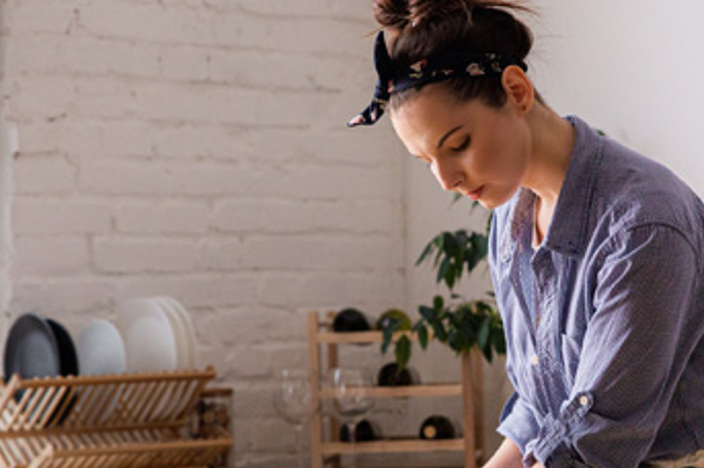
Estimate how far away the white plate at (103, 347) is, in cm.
406.2
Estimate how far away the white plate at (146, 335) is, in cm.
411.3
